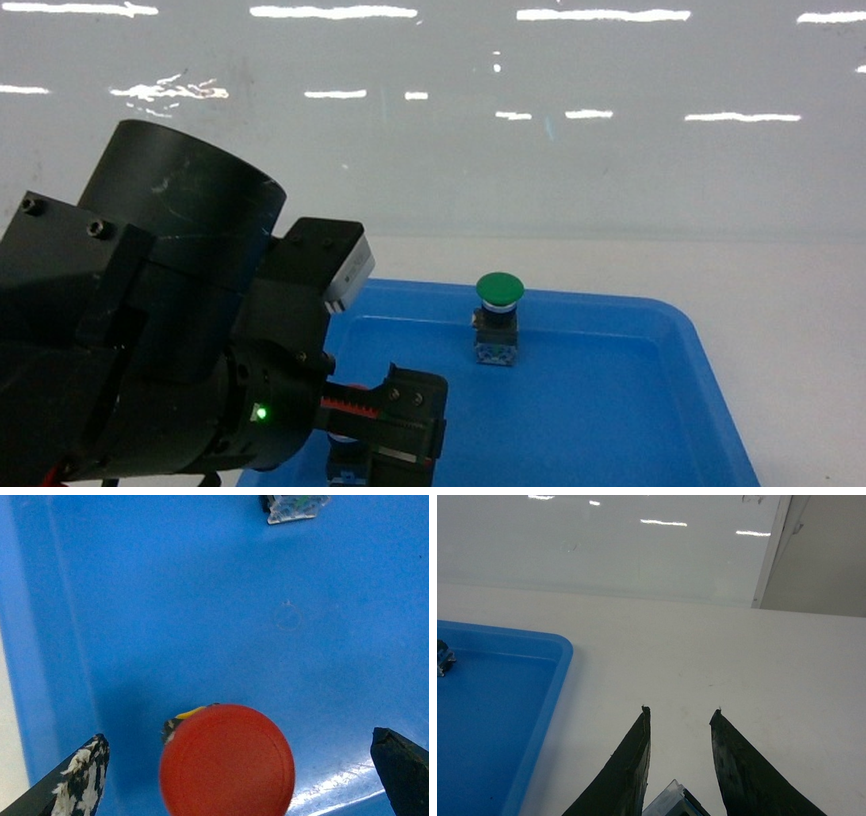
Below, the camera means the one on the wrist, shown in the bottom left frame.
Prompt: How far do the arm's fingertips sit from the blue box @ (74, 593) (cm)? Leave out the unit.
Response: 12.0

